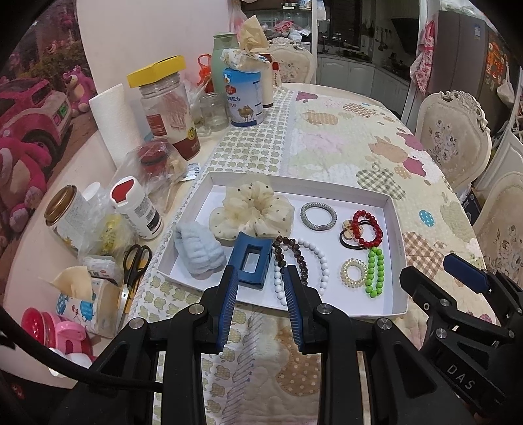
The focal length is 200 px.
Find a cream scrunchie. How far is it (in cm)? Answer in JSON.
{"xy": [252, 212], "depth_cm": 29.6}
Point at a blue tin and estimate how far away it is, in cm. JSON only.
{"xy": [244, 98], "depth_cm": 46.2}
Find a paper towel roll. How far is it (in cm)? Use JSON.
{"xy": [114, 121], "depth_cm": 28.7}
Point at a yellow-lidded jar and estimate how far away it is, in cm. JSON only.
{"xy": [163, 108], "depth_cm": 33.7}
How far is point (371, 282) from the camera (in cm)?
24.0
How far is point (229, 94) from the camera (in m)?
0.463
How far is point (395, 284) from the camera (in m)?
0.233
